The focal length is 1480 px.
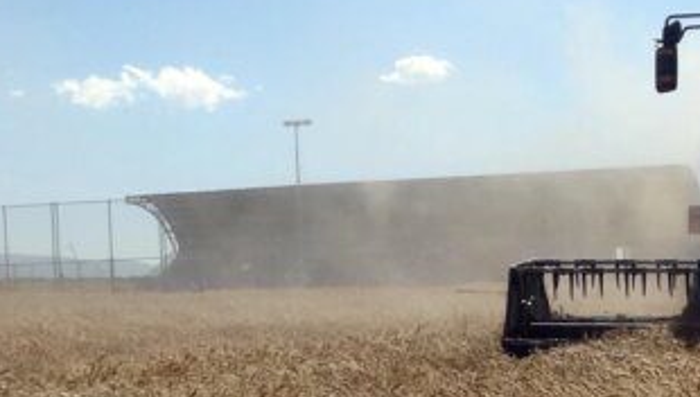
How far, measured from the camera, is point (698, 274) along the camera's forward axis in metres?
10.5

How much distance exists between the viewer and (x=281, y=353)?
1055cm

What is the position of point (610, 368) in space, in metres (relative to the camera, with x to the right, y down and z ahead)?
(1.35, 0.88, 7.55)

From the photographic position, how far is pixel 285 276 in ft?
178

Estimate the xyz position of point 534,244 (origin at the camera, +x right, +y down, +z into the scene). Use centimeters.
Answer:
(617, 155, 4944)

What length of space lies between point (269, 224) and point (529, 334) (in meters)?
45.6

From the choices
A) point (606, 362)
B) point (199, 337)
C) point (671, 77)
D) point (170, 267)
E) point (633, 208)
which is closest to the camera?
point (606, 362)

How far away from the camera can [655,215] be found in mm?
44393

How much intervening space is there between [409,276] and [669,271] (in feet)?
135

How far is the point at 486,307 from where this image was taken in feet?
79.2

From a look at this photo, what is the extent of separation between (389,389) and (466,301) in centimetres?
2214

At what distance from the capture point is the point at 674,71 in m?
10.5

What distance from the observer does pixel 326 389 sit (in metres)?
7.29

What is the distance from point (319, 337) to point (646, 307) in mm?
3470

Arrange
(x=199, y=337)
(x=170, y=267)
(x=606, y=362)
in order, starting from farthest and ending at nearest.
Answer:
(x=170, y=267), (x=199, y=337), (x=606, y=362)

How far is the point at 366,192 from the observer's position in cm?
5454

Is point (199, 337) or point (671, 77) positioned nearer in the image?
point (671, 77)

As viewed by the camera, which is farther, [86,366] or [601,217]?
[601,217]

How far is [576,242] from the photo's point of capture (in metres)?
48.3

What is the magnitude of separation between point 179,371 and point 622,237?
124 feet

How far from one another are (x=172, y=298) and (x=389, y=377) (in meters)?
29.0

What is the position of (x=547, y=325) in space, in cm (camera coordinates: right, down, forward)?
(143, 92, 1064)

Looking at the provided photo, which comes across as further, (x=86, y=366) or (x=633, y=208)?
(x=633, y=208)
